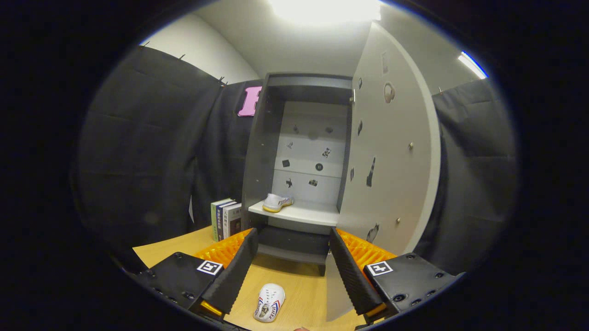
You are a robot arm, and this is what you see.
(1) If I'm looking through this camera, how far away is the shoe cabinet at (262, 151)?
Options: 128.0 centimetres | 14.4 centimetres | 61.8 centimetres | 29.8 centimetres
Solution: 61.8 centimetres
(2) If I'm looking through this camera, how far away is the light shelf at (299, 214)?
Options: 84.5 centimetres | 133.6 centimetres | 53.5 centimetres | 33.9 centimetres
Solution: 53.5 centimetres
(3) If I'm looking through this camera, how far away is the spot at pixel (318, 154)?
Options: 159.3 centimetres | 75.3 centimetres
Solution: 75.3 centimetres
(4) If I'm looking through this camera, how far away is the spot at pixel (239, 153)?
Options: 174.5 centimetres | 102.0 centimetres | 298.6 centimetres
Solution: 102.0 centimetres
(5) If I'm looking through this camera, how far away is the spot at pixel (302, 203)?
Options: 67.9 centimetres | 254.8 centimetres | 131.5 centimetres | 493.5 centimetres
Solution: 67.9 centimetres
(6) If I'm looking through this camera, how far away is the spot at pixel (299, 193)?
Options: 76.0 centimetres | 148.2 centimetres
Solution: 76.0 centimetres
